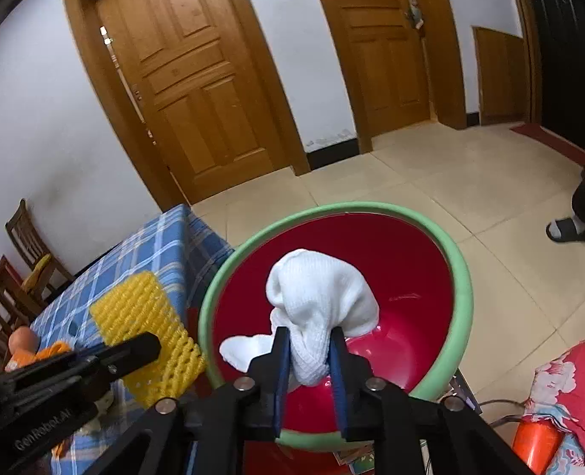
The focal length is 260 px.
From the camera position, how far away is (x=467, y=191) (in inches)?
42.17

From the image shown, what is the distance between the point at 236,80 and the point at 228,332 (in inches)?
63.58

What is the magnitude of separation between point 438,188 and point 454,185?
9.6 cm

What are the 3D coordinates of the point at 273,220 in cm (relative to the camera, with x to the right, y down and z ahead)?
(-10.0, -8.7, 134.7)

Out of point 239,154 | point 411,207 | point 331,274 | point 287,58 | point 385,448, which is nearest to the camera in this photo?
point 385,448

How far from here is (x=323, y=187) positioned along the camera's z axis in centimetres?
144.9

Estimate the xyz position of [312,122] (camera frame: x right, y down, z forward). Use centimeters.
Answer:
(11.2, -69.4, 146.6)

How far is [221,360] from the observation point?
0.223 meters

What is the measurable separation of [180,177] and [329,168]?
3.385 feet

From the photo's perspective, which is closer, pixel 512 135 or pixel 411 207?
pixel 411 207

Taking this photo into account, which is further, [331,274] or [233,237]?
[233,237]

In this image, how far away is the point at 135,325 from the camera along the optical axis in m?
0.136

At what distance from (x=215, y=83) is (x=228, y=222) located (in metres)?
0.906

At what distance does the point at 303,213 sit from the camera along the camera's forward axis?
300 millimetres

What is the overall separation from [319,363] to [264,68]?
1504mm

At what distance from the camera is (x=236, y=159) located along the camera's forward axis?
1.725 meters

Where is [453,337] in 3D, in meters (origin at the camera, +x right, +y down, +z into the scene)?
(0.099, 0.060, 0.130)

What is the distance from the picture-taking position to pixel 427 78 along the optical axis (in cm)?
168.0

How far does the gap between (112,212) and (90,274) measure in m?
1.397

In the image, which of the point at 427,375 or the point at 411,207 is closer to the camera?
the point at 427,375

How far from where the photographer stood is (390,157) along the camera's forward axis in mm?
1510

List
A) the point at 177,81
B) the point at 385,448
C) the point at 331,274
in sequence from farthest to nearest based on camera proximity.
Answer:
the point at 177,81
the point at 331,274
the point at 385,448

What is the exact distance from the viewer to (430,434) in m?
0.054
